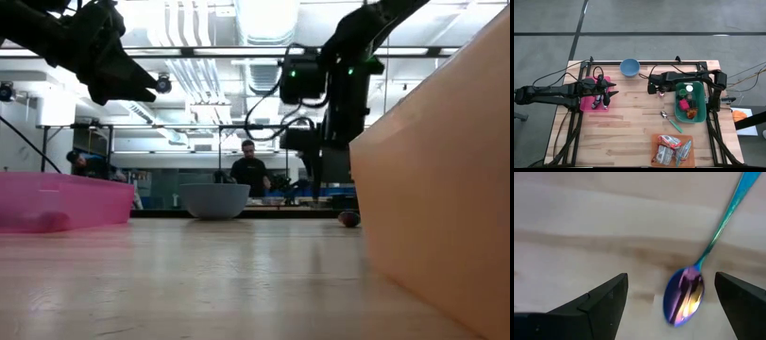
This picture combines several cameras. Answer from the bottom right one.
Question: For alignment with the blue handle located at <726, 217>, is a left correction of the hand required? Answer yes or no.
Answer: no

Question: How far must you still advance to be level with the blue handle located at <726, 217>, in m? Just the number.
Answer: 0.050

